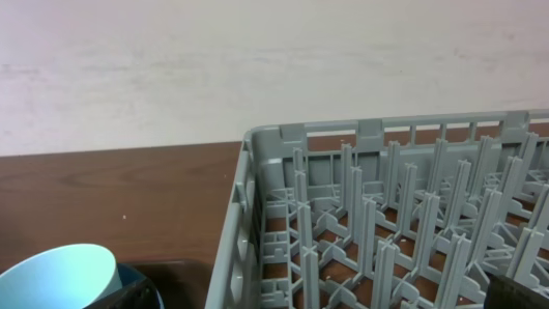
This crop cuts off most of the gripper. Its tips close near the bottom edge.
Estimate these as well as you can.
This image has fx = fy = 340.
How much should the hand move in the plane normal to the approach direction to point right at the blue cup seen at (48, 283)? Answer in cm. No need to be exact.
18 cm left; 9 cm down

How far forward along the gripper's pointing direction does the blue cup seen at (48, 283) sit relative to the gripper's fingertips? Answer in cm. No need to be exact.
11 cm

